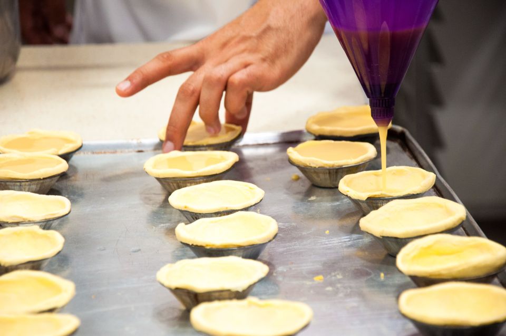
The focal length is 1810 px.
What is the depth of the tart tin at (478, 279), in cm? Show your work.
Edges: (410, 278), (505, 269)
True size ≈ 7.0 cm
Size in pixels = √((505 - 410)² + (278 - 269)²) = 95 px
Distance from the camera = focal length · true size / size in pixels = 1810 · 7.0 / 95 = 133.4 cm
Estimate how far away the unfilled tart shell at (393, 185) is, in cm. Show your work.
Edges: (338, 187), (436, 176)
True size ≈ 8.1 cm
Size in pixels = √((436 - 338)² + (187 - 176)²) = 99 px
Distance from the camera = focal length · true size / size in pixels = 1810 · 8.1 / 99 = 148.1 cm
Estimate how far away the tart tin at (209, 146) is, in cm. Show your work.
Edges: (182, 150), (241, 138)
True size ≈ 5.4 cm
Size in pixels = √((241 - 182)² + (150 - 138)²) = 60 px
Distance from the camera = focal length · true size / size in pixels = 1810 · 5.4 / 60 = 162.9 cm
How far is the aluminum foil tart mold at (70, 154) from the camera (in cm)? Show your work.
Edges: (58, 155), (82, 145)
True size ≈ 2.3 cm
Size in pixels = √((82 - 58)² + (155 - 145)²) = 26 px
Distance from the camera = focal length · true size / size in pixels = 1810 · 2.3 / 26 = 160.1 cm
